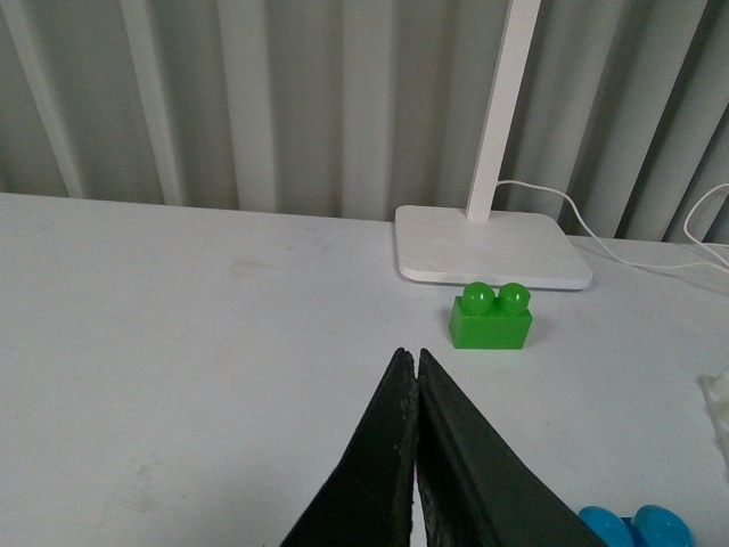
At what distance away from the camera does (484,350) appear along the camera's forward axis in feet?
1.36

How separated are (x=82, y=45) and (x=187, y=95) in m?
0.14

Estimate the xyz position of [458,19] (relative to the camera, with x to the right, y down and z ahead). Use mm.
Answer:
(115, -317, 551)

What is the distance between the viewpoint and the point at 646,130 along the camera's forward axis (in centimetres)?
56.4

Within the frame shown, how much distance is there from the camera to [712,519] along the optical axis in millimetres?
294

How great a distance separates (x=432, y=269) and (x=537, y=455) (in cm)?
22.3

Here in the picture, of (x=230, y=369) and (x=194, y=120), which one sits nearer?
(x=230, y=369)

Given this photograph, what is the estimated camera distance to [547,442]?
33.4 cm

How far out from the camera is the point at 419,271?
49.0cm

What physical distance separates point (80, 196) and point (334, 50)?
0.43 meters

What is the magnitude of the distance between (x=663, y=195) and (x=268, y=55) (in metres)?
0.55

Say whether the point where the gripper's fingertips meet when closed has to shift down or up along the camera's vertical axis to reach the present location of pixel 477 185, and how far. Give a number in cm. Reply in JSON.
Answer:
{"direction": "up", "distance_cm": 13.7}

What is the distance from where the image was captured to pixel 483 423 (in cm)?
7.6

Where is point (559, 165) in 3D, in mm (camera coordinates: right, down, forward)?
(258, -151, 597)

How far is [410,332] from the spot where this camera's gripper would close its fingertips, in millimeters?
335

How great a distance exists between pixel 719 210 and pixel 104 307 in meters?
0.75

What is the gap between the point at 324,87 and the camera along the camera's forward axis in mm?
601

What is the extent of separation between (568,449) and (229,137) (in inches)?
22.36

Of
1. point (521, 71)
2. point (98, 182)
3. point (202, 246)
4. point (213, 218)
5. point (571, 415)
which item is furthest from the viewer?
point (98, 182)

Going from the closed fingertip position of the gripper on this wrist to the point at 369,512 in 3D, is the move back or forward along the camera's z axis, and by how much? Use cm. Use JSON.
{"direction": "back", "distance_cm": 4.4}

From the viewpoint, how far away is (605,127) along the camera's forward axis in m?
0.60

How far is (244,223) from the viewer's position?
23.72 inches

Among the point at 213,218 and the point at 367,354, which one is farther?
the point at 213,218

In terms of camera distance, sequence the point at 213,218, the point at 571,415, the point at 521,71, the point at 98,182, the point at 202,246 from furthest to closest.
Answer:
1. the point at 98,182
2. the point at 213,218
3. the point at 202,246
4. the point at 521,71
5. the point at 571,415

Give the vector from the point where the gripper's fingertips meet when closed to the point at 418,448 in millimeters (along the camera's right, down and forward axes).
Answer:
(0, 13, -16)

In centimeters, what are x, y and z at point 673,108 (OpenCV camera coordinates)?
(38.7, -21.4, 56.2)

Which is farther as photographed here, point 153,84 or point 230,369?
point 153,84
